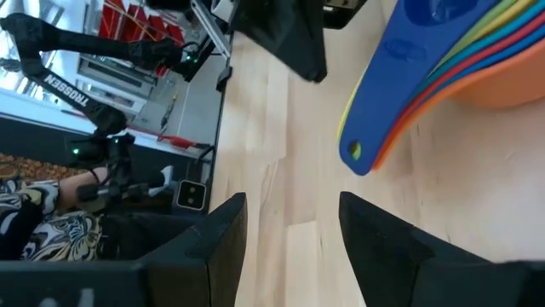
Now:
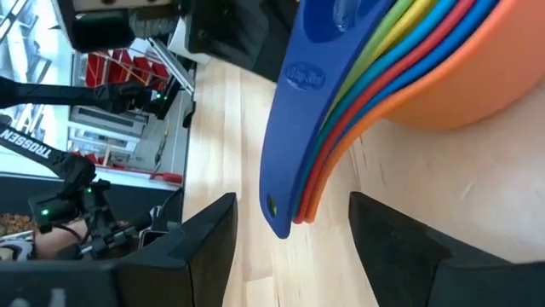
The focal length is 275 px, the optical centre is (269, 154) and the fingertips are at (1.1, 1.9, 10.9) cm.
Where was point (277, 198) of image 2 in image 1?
[361, 144]
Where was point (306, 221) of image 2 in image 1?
[374, 169]
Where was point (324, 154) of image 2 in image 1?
[405, 115]
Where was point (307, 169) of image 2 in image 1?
[394, 125]
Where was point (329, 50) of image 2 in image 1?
[431, 32]
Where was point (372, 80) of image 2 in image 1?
[464, 58]
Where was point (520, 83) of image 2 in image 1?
out of view
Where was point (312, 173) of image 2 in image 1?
[395, 129]
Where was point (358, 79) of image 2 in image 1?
[453, 57]
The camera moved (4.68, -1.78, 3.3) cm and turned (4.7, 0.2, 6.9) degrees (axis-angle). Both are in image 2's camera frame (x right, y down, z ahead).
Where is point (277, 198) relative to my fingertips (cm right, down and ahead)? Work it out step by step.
In image 1: (361, 144)
Lens distortion: small
Without the rotation = (361, 144) rotated by (-4.7, -0.2, -6.9) degrees = (359, 156)
Disparity in x = 359 - 277 = 82 px
Pixels from centre = 359 - 269 = 90 px
Depth = (focal length * move right - pixels from centre * move ahead) / disparity = (275 * 4.68 - 90 * 3.3) / 82 = (1287 - 297) / 82 = 990 / 82 = 12.1 cm
Right of the camera = (x - centre x) * depth / focal length = (277 - 269) * 12.1 / 275 = 0.4 cm
Down from the camera = (y - centre y) * depth / focal length = (198 - 154) * 12.1 / 275 = 1.9 cm
From the fingertips = (right, down, depth) - fingertips = (0.4, 1.9, 12.1) - (1.1, 1.9, 10.9) = (-0.7, 0.0, 1.2) cm
Between the fingers? maybe
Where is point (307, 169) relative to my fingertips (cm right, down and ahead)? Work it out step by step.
In image 1: (394, 125)
Lens distortion: small
Without the rotation = (394, 125) rotated by (-4.7, -0.2, -6.9) degrees = (389, 133)
Disparity in x = 389 - 307 = 82 px
Pixels from centre = 389 - 269 = 120 px
Depth = (focal length * move right - pixels from centre * move ahead) / disparity = (275 * 4.68 - 120 * 3.3) / 82 = (1287 - 396) / 82 = 891 / 82 = 10.9 cm
Right of the camera = (x - centre x) * depth / focal length = (307 - 269) * 10.9 / 275 = 1.5 cm
Down from the camera = (y - centre y) * depth / focal length = (169 - 154) * 10.9 / 275 = 0.6 cm
From the fingertips = (right, down, depth) - fingertips = (1.5, 0.6, 10.9) - (1.1, 1.9, 10.9) = (0.4, -1.3, 0.0) cm
Between the fingers? maybe
